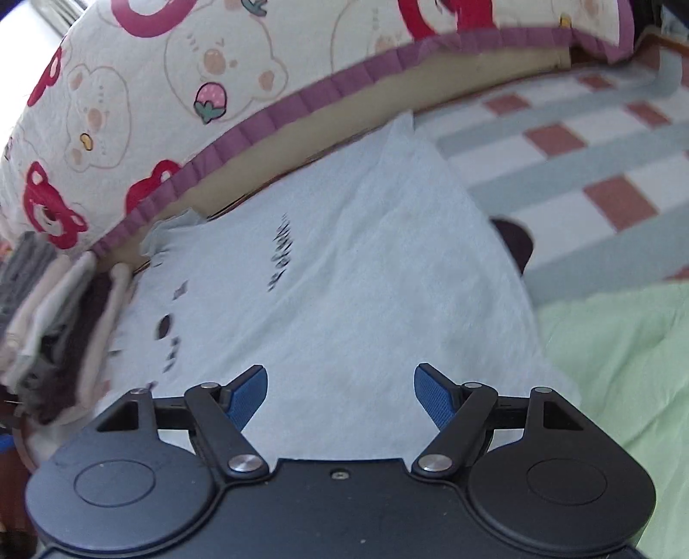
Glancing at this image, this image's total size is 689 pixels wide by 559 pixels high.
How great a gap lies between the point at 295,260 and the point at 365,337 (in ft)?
0.501

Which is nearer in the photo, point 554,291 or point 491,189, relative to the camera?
point 554,291

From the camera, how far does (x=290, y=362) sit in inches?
11.68

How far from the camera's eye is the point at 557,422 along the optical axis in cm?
7.1

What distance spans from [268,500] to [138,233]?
2.422 ft

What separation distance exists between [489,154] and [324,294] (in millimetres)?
259

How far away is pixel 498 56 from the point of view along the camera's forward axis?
1.252 ft

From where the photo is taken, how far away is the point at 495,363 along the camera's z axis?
0.670ft

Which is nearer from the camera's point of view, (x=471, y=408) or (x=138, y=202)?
(x=471, y=408)

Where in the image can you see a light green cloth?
(624, 366)

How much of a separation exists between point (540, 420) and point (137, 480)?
92mm

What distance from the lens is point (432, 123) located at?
42.8 cm

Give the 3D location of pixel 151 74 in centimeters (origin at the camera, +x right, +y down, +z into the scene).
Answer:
(-31.3, -37.2, 37.1)

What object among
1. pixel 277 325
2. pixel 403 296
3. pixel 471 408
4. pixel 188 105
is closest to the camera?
pixel 471 408

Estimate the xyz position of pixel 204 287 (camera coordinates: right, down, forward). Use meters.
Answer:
(-0.201, -0.016, 0.454)

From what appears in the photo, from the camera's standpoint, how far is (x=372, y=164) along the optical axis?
0.428 metres

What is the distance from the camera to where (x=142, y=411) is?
71 millimetres

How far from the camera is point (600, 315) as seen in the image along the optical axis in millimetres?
177
